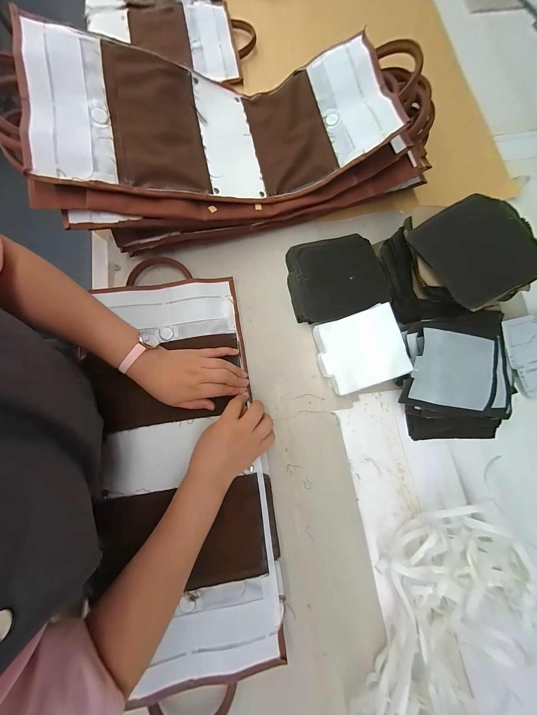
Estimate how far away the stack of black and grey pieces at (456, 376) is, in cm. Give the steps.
Opposite edges: (456, 315), (456, 439)
Actual span ≈ 18.5 cm
Span in the image = 439 - 315 = 124 px
Focal length ≈ 260 px
Depth = focal length * actual span / span in the image = 260 * 18.5 / 124 = 38.8 cm
